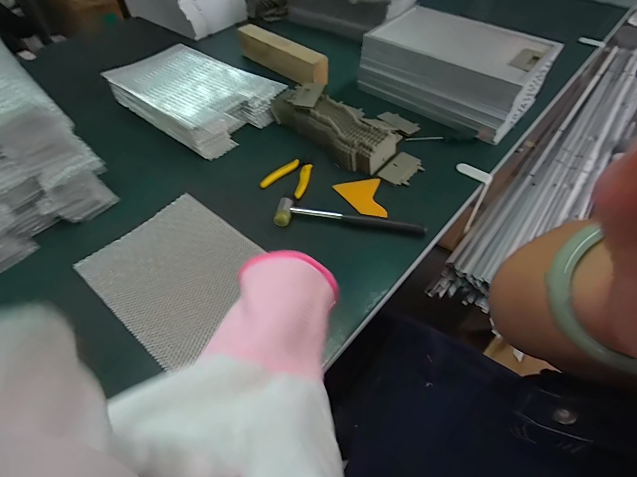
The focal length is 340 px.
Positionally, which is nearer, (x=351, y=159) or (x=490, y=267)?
(x=351, y=159)

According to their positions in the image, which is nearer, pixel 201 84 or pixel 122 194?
pixel 122 194

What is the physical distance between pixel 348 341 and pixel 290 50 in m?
0.686

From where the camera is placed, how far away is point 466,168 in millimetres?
610

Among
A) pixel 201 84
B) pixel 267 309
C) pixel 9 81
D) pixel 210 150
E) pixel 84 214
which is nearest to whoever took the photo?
pixel 267 309

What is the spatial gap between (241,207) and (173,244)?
12.4cm

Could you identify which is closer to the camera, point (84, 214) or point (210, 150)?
point (84, 214)

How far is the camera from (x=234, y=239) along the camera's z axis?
52.9cm

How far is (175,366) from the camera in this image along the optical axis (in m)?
0.407

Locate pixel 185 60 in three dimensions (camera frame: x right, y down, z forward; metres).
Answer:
(-0.312, -0.417, 0.790)

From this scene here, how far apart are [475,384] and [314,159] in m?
0.448

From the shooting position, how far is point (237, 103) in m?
0.667

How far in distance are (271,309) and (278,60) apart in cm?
80.5

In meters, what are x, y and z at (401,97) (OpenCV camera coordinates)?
(0.181, -0.306, 0.733)

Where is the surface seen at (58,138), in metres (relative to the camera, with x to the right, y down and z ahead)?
(-0.359, -0.138, 0.468)

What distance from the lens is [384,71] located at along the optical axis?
28.67 inches

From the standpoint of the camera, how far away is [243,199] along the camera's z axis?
580mm

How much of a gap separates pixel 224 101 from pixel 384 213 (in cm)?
39.1

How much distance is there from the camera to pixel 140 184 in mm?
605

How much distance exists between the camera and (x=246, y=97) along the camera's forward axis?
67.0 centimetres

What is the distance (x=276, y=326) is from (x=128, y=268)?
0.433 meters

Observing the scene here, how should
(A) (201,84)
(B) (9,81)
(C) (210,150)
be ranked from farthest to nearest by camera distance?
1. (A) (201,84)
2. (C) (210,150)
3. (B) (9,81)

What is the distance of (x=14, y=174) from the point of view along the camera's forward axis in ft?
1.538
